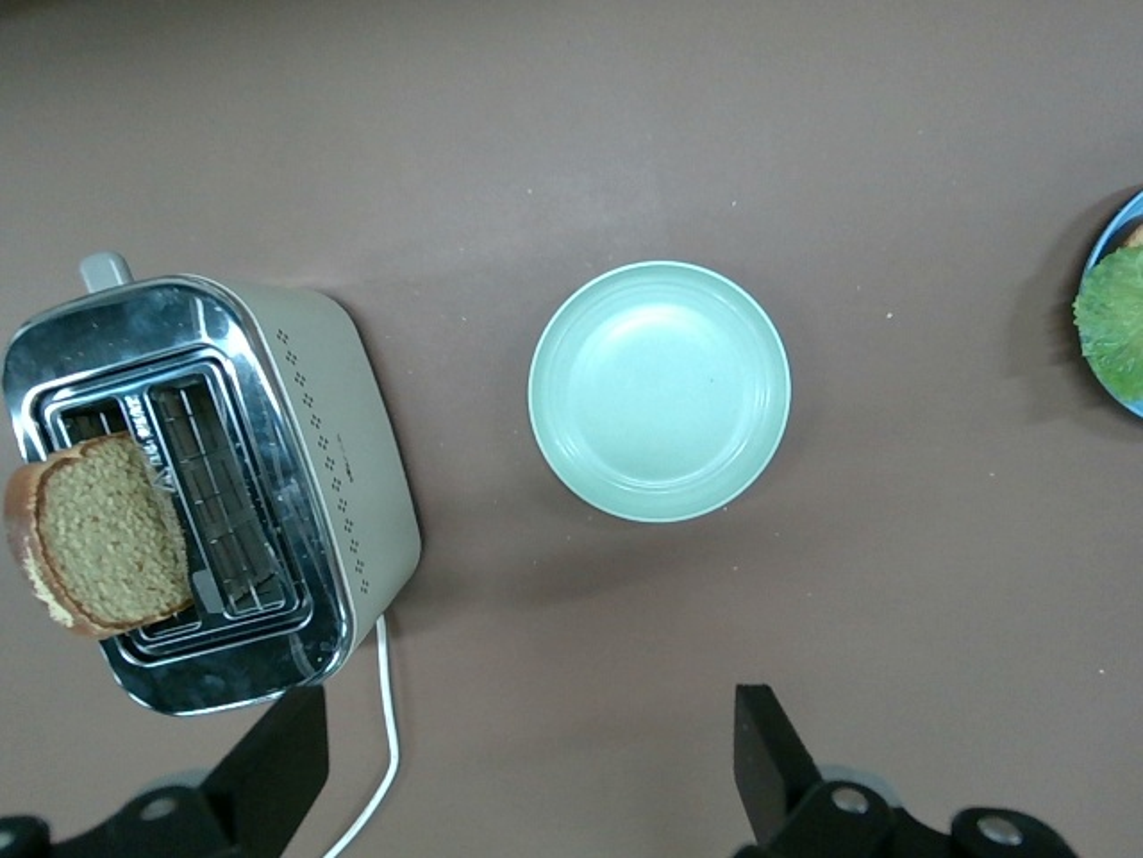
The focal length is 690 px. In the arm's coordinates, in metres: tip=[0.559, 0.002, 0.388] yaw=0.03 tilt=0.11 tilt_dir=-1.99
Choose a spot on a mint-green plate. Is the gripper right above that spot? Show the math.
Mint-green plate: at (661, 370)
Going straight down, the gripper lands at: (587, 424)
Gap right in the picture ≈ 0.058 m
Gap up in the picture ≈ 0.041 m
Picture right, in the arm's axes = (cos(yaw), sin(yaw)) = (cos(0.03), sin(0.03)) = (1.000, 0.030)
Picture up, in the arm's axes = (-sin(yaw), cos(yaw)) = (-0.030, 1.000)
Move = gap right × picture right + gap up × picture up = 0.058 × (1.000, 0.030) + 0.041 × (-0.030, 1.000) = (0.057, 0.043) m
Goal = tip + move = (0.559, 0.002) + (0.057, 0.043) = (0.616, 0.045) m
Distance to move = √(0.057² + 0.043²) = 0.071 m
Lined up (within 0.02 m)? 0.071 ≥ 0.02, so no
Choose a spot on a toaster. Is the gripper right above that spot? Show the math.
Toaster: at (243, 385)
Going straight down, the gripper lands at: (587, 424)
Gap right in the picture ≈ -0.180 m
Gap up in the picture ≈ 0.053 m
Picture right, in the arm's axes = (cos(yaw), sin(yaw)) = (cos(0.03), sin(0.03)) = (1.000, 0.030)
Picture up, in the arm's axes = (-sin(yaw), cos(yaw)) = (-0.030, 1.000)
Move = gap right × picture right + gap up × picture up = -0.180 × (1.000, 0.030) + 0.053 × (-0.030, 1.000) = (-0.182, 0.048) m
Goal = tip + move = (0.559, 0.002) + (-0.182, 0.048) = (0.377, 0.050) m
Distance to move = √((-0.182)² + 0.048²) = 0.188 m
Lined up (within 0.02 m)? 0.188 ≥ 0.02, so no
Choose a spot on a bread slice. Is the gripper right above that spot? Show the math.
Bread slice: at (97, 544)
Going straight down, the gripper lands at: (587, 424)
Gap right in the picture ≈ -0.255 m
Gap up in the picture ≈ -0.027 m
Picture right, in the arm's axes = (cos(yaw), sin(yaw)) = (cos(0.03), sin(0.03)) = (1.000, 0.030)
Picture up, in the arm's axes = (-sin(yaw), cos(yaw)) = (-0.030, 1.000)
Move = gap right × picture right + gap up × picture up = -0.255 × (1.000, 0.030) + (-0.027) × (-0.030, 1.000) = (-0.254, -0.035) m
Goal = tip + move = (0.559, 0.002) + (-0.254, -0.035) = (0.305, -0.033) m
Distance to move = √((-0.254)² + (-0.035)²) = 0.256 m
Lined up (within 0.02 m)? 0.256 ≥ 0.02, so no
